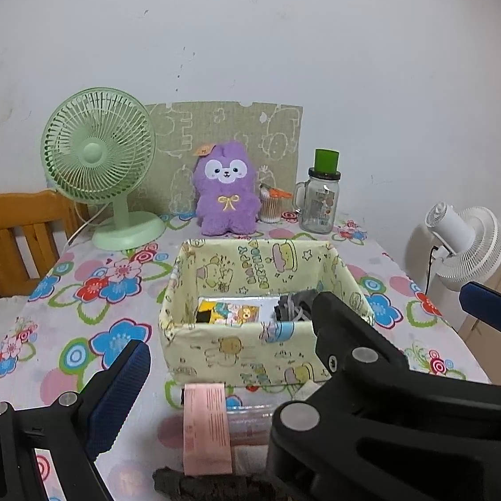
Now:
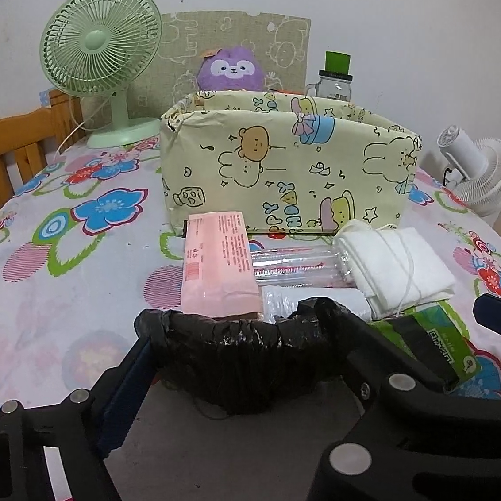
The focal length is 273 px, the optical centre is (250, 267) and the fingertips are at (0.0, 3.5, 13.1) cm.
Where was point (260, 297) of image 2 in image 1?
[233, 460]
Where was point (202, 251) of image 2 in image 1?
[195, 428]
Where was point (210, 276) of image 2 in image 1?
[201, 449]
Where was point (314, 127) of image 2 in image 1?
[276, 333]
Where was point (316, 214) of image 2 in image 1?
[282, 377]
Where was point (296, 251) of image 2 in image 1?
[262, 415]
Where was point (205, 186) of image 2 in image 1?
[196, 366]
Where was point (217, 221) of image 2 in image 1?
[206, 396]
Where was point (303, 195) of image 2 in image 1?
[271, 369]
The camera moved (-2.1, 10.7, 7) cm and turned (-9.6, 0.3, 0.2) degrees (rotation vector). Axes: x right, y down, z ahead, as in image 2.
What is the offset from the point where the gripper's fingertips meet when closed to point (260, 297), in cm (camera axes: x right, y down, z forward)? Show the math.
Same point in image 1: (233, 460)
Lens distortion: too large to triangulate
Depth by eye ≈ 13.4 cm
Right of the camera = (x - centre x) × depth / focal length = (260 - 250) × 13.4 / 273 = 0.5 cm
Down from the camera = (y - centre y) × depth / focal length = (297 - 267) × 13.4 / 273 = 1.5 cm
Offset = (right, down, depth) - fingertips = (0.5, 1.5, 13.4) - (0.0, 3.5, 13.1) = (0.5, -2.0, 0.3) cm
Between the fingers? no
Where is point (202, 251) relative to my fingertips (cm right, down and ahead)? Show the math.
Same point in image 1: (195, 428)
Lens distortion: too large to triangulate
Depth by eye ≈ 15.4 cm
Right of the camera = (x - centre x) × depth / focal length = (202 - 250) × 15.4 / 273 = -2.7 cm
Down from the camera = (y - centre y) × depth / focal length = (251 - 267) × 15.4 / 273 = -0.9 cm
Offset = (right, down, depth) - fingertips = (-2.7, -0.9, 15.4) - (0.0, 3.5, 13.1) = (-2.7, -4.4, 2.3) cm
Between the fingers? no
